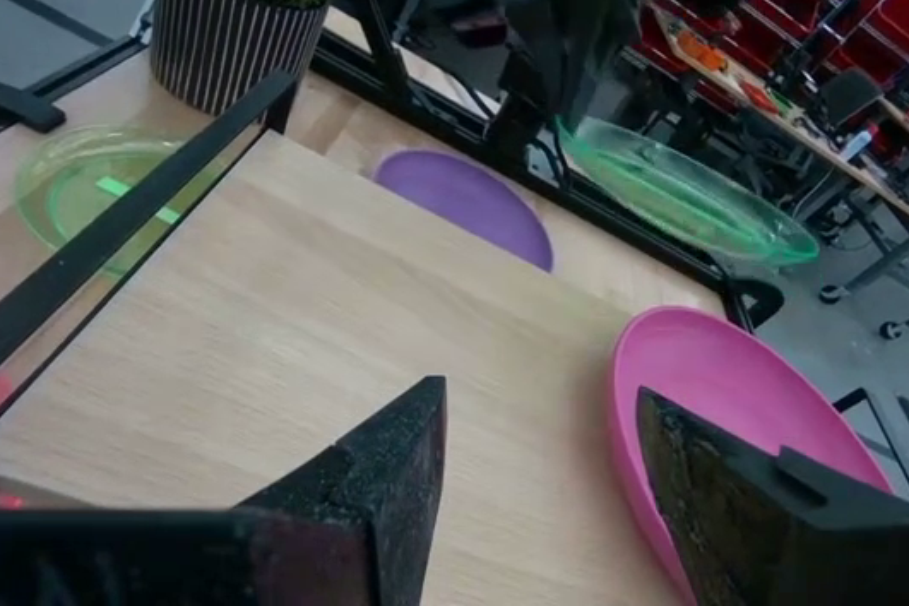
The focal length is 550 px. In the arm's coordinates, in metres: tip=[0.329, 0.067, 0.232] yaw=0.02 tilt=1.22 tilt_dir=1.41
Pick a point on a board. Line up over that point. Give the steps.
Board: pixel (324, 332)
Spot straight below the gripper: (381, 559)
Error right in the picture ~ -0.035 m
Error up in the picture ~ 0.075 m
Picture right, in the arm's axes = (cos(yaw), sin(yaw)) = (cos(0.02), sin(0.02)) = (1.000, 0.020)
Picture up, in the arm's axes = (-sin(yaw), cos(yaw)) = (-0.020, 1.000)
Move = error right * picture right + error up * picture up = -0.035 * (1.000, 0.020) + 0.075 * (-0.020, 1.000) = (-0.037, 0.074) m
Goal = tip + move = (0.329, 0.067) + (-0.037, 0.074) = (0.292, 0.141) m
Length of the move = sqrt((-0.037)**2 + 0.074**2) = 0.083 m
Lined up to begin with (within 0.02 m)? 0.083 >= 0.02, so no
